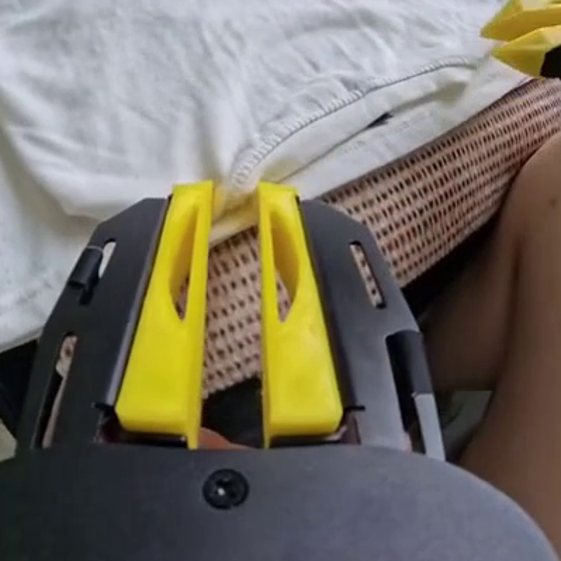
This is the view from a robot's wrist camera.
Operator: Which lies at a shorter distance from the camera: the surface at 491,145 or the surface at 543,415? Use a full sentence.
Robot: Looking at the surface at 491,145 and the surface at 543,415, the camera sits closer to the surface at 543,415.
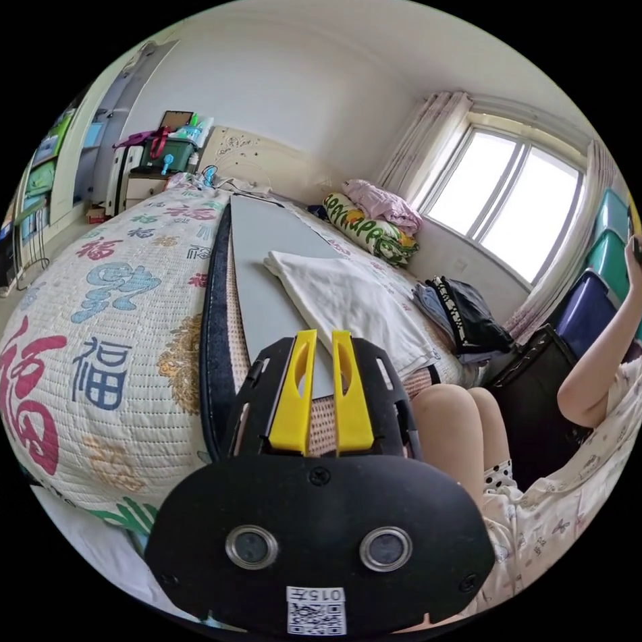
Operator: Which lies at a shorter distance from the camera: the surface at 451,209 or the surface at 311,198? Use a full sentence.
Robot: Looking at the surface at 451,209 and the surface at 311,198, the camera sits closer to the surface at 451,209.
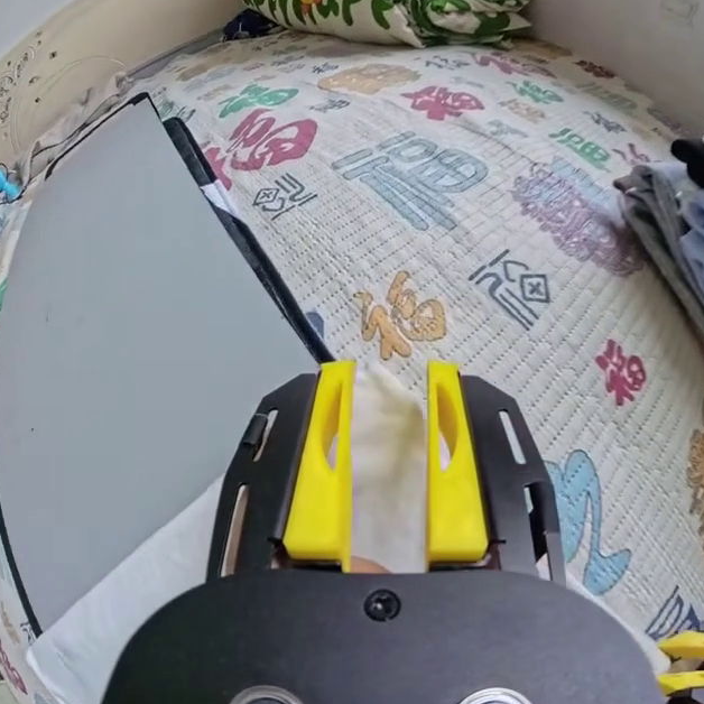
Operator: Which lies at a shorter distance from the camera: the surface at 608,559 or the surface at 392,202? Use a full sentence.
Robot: Looking at the surface at 608,559 and the surface at 392,202, the camera sits closer to the surface at 608,559.
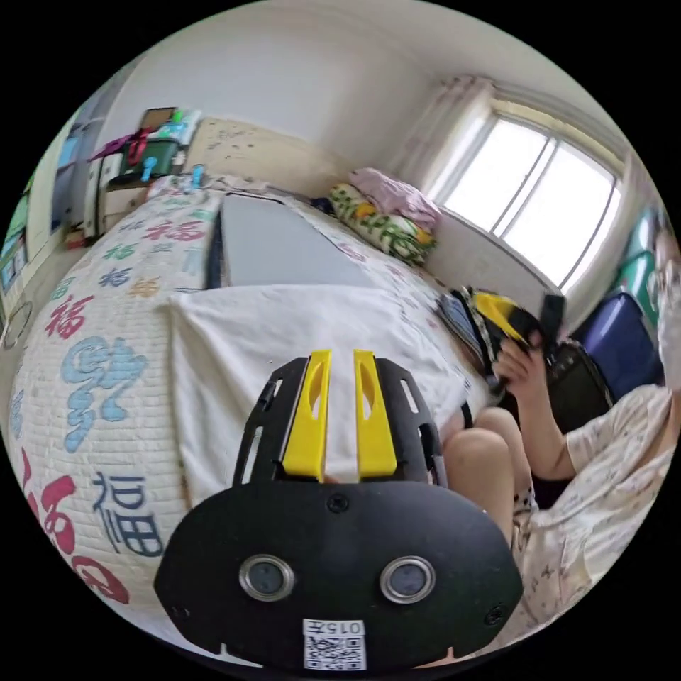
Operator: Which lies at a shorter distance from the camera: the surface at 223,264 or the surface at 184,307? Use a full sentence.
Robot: Looking at the surface at 223,264 and the surface at 184,307, the camera sits closer to the surface at 184,307.
